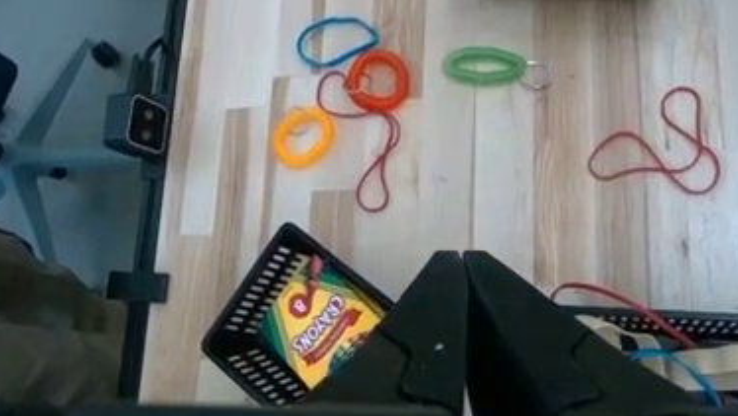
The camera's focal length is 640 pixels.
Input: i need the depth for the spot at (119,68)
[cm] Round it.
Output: 163 cm
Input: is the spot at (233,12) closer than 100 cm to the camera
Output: yes
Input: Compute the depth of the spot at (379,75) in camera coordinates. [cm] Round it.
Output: 52 cm
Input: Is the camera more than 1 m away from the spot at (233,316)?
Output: no
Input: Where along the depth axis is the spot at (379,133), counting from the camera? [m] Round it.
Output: 0.51 m
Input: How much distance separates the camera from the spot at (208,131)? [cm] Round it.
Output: 57 cm
